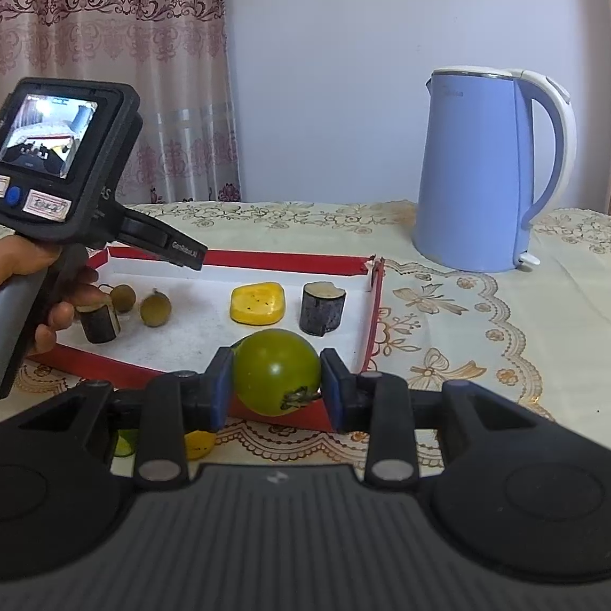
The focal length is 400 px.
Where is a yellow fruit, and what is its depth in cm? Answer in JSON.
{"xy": [256, 304], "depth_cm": 33.7}
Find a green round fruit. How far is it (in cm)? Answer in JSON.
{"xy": [275, 367], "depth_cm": 12.4}
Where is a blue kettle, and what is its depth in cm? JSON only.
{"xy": [476, 213], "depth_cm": 40.0}
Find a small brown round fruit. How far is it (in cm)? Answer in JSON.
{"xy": [156, 307], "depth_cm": 34.5}
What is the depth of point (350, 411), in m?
0.091
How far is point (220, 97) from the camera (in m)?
1.341
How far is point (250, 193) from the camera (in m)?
1.484
